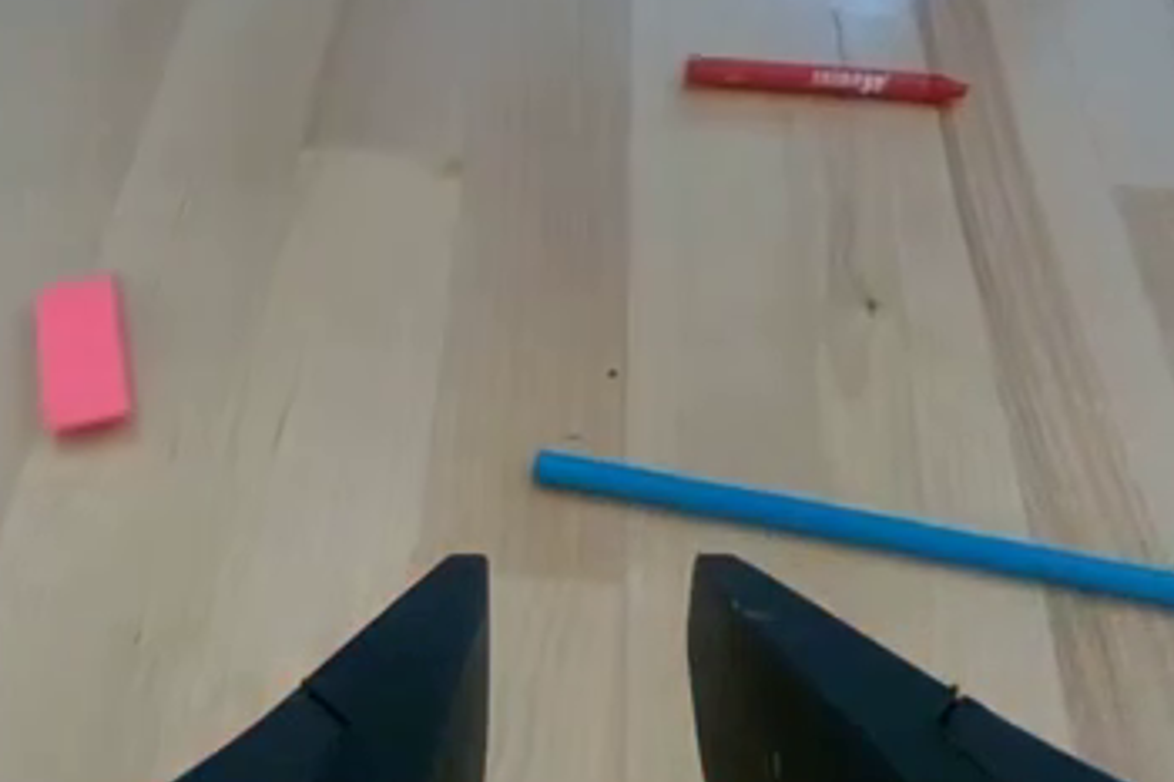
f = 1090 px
Is the pink eraser at (85, 354) thinner than 0.01 m across?
No.

Which direction, right or left, would a robot push the blue pencil at (887, 538) to get it to the pink eraser at (85, 354)?
left

To get the red crayon at (823, 78) over to the pink eraser at (85, 354), would it have to go right or left in the image?
left

To head to the red crayon at (823, 78), should the pink eraser at (85, 354) move down or up in the image?
up

Tell me if the blue pencil at (887, 538) is up or down from the red crayon at (823, 78) in this photo.
down

